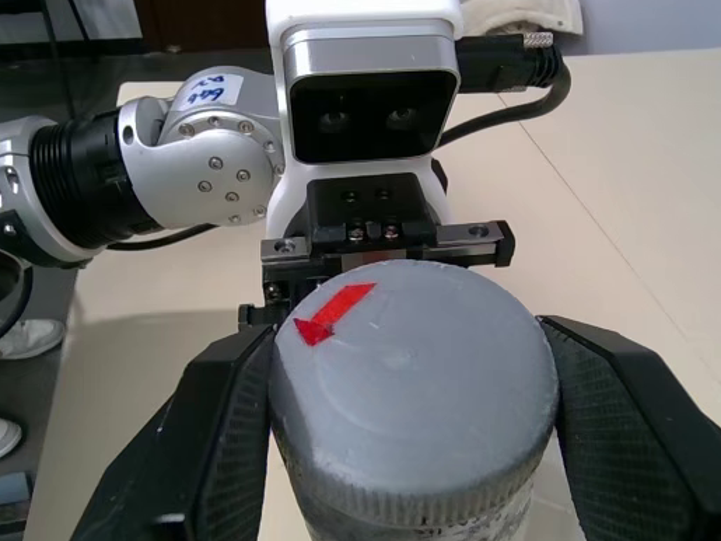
Input: From this photo, how wide is the round grey ribbed screw lid? Reply in plain English.
Output: 4.5 centimeters or so.
